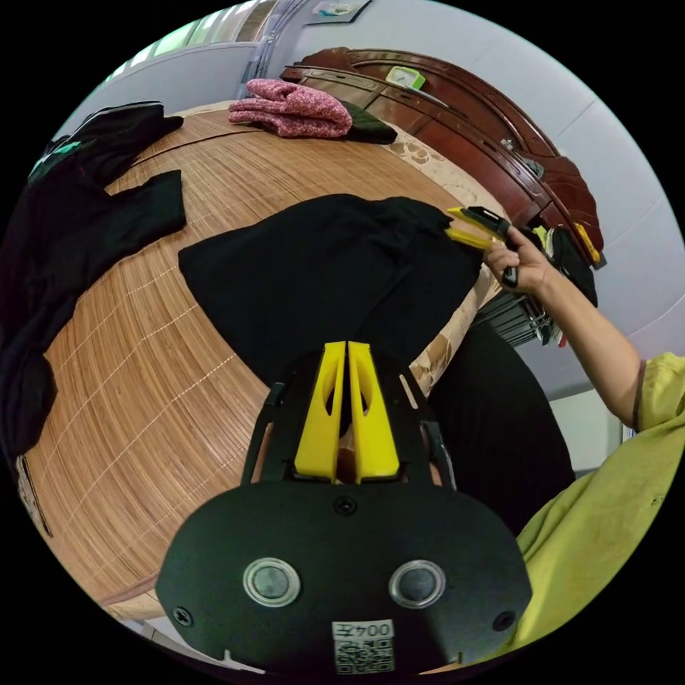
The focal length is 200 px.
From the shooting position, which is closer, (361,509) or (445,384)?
(361,509)

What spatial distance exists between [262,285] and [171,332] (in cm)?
12.0

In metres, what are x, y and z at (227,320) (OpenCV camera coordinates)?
(-0.118, -0.030, 0.180)

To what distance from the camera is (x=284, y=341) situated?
20.0 cm

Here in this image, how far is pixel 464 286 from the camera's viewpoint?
1.134 feet

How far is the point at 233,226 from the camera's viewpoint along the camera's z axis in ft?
0.810

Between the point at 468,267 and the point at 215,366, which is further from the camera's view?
the point at 468,267

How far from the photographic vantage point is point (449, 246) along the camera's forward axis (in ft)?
1.178

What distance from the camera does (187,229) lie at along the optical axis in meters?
0.219

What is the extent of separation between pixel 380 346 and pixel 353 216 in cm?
21.7

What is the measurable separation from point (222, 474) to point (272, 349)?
5.32 inches

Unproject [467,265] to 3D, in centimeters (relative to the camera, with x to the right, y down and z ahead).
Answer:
(26.5, -18.3, 36.5)

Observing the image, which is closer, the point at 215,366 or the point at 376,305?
the point at 215,366

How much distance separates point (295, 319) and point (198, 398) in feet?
0.430

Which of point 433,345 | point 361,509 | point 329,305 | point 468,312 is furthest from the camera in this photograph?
point 468,312

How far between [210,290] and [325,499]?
0.699ft

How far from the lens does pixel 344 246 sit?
26.3 centimetres

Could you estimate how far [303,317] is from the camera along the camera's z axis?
21.4 centimetres

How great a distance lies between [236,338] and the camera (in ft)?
0.600

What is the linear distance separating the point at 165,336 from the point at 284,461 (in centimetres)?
21.7

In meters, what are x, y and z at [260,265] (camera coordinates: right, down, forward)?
(-0.095, -0.095, 0.202)

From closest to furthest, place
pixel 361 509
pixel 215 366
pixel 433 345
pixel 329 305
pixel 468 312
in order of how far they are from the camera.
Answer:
1. pixel 361 509
2. pixel 215 366
3. pixel 329 305
4. pixel 433 345
5. pixel 468 312

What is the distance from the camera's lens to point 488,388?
0.299 meters
